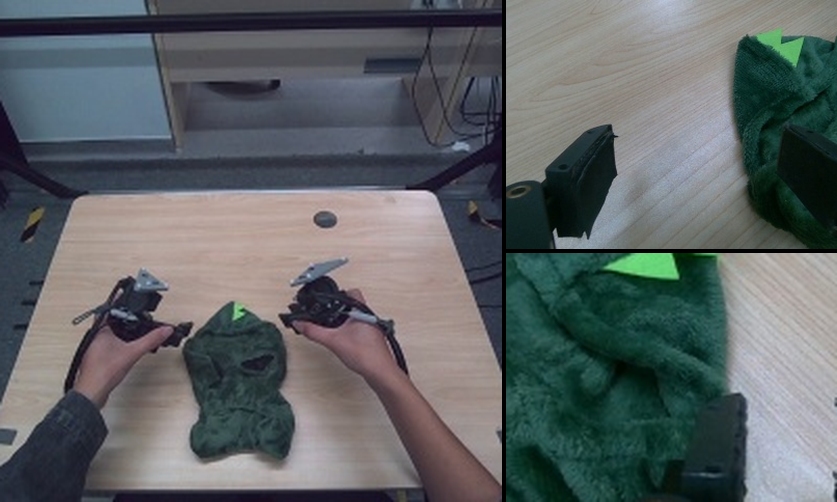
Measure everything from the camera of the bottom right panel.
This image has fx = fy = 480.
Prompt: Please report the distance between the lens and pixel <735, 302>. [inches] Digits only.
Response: 6.9

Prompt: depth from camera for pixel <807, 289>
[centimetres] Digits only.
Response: 17.2

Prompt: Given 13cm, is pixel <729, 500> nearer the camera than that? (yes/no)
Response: Yes.

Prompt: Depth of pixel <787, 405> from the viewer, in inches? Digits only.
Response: 6.1

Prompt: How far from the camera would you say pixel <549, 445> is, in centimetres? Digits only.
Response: 14.6

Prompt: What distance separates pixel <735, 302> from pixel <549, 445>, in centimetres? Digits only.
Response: 8.0

